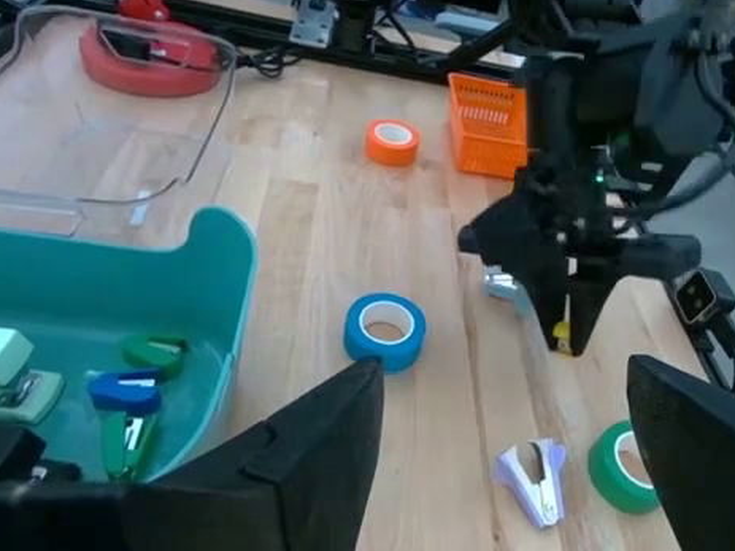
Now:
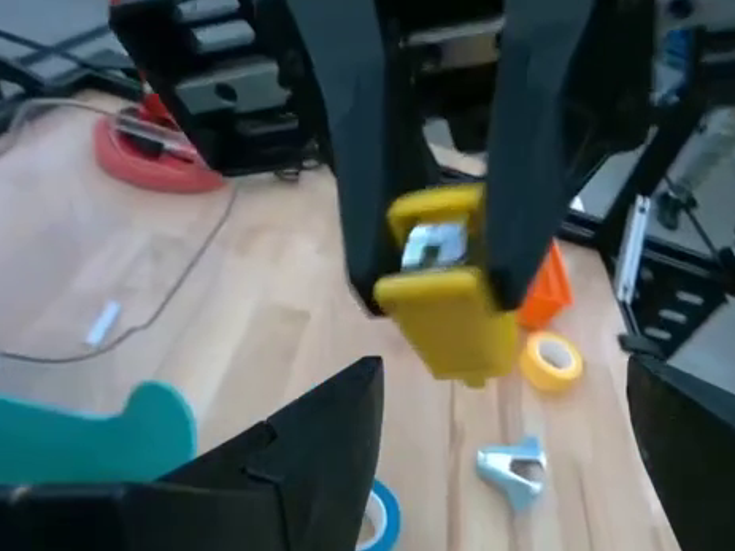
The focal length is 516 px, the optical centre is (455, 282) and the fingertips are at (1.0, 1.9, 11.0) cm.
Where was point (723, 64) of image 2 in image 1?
out of view
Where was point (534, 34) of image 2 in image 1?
out of view
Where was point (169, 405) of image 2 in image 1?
[229, 226]
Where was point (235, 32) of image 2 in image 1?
out of view
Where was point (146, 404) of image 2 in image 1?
[208, 227]
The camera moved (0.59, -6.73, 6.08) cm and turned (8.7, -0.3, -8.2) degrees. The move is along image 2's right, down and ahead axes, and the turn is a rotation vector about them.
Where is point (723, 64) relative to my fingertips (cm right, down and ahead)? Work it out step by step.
In image 1: out of view, so can't triangulate
Depth by eye ≈ 13.4 cm
Right of the camera = (x - centre x) × depth / focal length = (723 - 455) × 13.4 / 516 = 7.0 cm
Down from the camera = (y - centre y) × depth / focal length = (64 - 282) × 13.4 / 516 = -5.7 cm
From the fingertips = (right, down, depth) - fingertips = (7.0, -5.7, 13.4) - (1.0, 1.9, 11.0) = (6.0, -7.6, 2.4) cm
If I closed now, would that point be between the fingertips? no
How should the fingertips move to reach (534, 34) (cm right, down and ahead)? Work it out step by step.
In image 1: out of view, so can't triangulate
Depth by eye ≈ 9.1 cm
Right of the camera = (x - centre x) × depth / focal length = (534 - 455) × 9.1 / 516 = 1.4 cm
Down from the camera = (y - centre y) × depth / focal length = (34 - 282) × 9.1 / 516 = -4.4 cm
From the fingertips = (right, down, depth) - fingertips = (1.4, -4.4, 9.1) - (1.0, 1.9, 11.0) = (0.4, -6.3, -1.9) cm
If I closed now, would that point be between the fingertips? no
